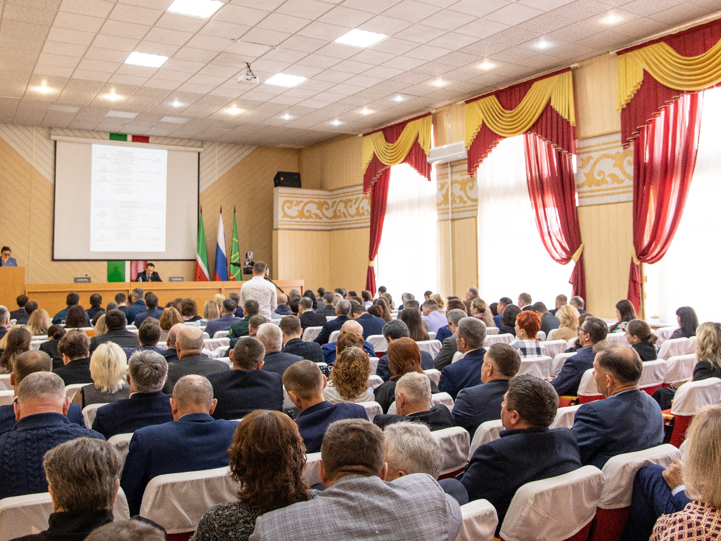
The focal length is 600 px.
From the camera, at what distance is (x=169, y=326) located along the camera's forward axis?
5.55 metres

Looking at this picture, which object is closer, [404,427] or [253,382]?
[404,427]

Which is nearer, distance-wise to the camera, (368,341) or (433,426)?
(433,426)

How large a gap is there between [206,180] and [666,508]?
13.2 metres

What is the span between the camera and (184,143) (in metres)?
13.7

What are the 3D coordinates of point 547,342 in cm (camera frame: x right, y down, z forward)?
(157, 61, 508)

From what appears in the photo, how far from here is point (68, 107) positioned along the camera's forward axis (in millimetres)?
10780

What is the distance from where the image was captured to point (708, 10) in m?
7.04

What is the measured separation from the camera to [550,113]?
30.1 feet

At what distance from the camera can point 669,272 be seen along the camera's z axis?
8.03 meters

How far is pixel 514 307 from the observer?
588cm

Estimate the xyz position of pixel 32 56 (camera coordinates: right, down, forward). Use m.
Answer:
(-4.47, -2.91, 8.09)

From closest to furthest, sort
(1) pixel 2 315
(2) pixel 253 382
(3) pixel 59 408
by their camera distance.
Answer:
(3) pixel 59 408, (2) pixel 253 382, (1) pixel 2 315

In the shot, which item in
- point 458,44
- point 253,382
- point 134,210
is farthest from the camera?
point 134,210

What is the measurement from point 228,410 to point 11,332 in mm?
1890

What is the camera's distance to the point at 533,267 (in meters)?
9.76

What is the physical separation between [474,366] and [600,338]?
1.02 m

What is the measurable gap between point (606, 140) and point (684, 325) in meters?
3.96

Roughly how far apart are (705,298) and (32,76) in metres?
9.96

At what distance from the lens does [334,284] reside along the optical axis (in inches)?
570

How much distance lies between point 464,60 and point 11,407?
7.54 meters

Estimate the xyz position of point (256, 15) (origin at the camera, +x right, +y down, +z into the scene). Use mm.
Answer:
(-1206, -2958, 6953)

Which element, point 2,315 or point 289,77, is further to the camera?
point 289,77
